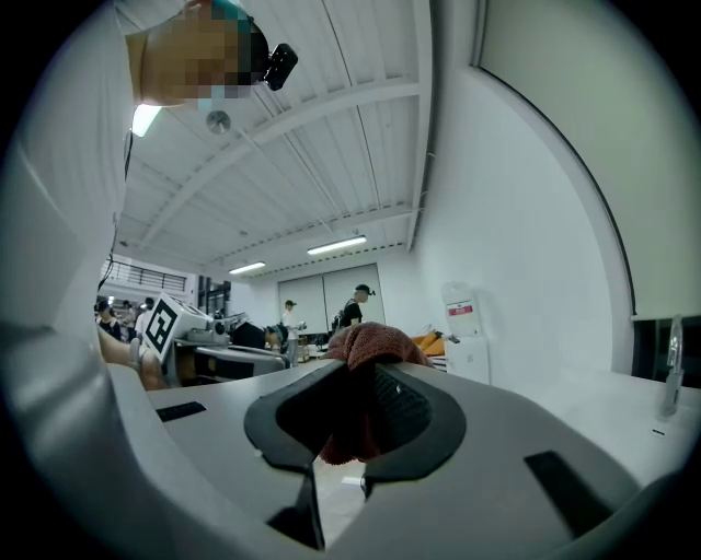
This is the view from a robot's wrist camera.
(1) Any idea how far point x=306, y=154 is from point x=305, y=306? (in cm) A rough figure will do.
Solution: Approximately 325 centimetres
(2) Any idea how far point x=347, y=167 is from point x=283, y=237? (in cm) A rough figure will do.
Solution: Approximately 184 centimetres
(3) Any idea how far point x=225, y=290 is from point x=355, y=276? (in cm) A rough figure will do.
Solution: Approximately 335 centimetres
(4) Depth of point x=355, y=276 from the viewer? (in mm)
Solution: Approximately 4011 millimetres
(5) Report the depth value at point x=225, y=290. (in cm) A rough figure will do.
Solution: Approximately 356 centimetres
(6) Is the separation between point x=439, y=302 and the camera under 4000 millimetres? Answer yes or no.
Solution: Yes
